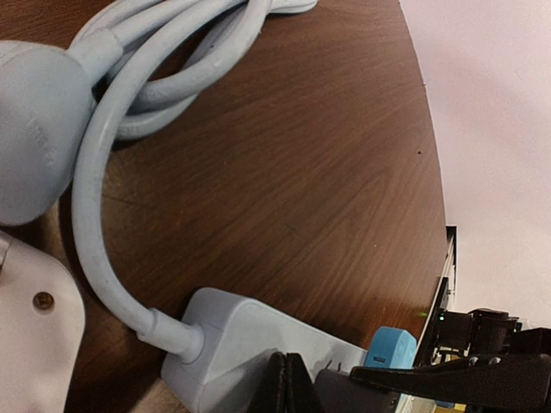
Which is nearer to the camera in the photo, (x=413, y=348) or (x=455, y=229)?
(x=413, y=348)

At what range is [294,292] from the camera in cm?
14.4

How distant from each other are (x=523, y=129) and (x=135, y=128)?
1.800 ft

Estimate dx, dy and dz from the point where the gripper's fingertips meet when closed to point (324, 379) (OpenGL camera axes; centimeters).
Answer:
(1.7, -1.8, -1.8)

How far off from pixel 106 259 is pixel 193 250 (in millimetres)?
41

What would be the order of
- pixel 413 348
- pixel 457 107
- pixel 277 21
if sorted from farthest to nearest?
1. pixel 457 107
2. pixel 413 348
3. pixel 277 21

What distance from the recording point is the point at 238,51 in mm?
72

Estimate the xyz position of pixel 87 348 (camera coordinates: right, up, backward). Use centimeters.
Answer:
(-6.0, -4.1, -6.9)

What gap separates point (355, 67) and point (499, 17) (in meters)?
0.358

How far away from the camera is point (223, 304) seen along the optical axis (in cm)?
8.5

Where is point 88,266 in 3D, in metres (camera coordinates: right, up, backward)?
(-0.046, -0.012, -0.057)

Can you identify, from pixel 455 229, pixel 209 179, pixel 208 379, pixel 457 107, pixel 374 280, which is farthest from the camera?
pixel 455 229

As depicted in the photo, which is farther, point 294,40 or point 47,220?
point 294,40

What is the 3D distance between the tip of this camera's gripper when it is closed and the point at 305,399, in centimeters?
3.0

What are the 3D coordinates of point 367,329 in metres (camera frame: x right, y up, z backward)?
(0.069, -0.094, -0.217)

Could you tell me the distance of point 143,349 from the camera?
0.084 meters

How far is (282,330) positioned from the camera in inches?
3.81

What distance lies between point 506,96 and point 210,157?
498 millimetres

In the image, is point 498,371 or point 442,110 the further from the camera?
point 442,110

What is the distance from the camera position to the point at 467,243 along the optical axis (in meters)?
0.557

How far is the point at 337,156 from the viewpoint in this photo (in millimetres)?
174

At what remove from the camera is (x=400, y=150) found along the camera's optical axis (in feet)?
0.890

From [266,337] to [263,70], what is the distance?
114 mm

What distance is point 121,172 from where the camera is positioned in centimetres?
8.0

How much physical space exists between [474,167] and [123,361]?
1.869 feet

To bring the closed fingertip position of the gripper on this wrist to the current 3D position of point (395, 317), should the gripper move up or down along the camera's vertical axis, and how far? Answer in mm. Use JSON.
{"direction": "down", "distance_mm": 52}

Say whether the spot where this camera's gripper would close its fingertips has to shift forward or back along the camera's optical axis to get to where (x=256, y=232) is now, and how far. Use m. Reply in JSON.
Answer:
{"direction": "forward", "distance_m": 0.031}
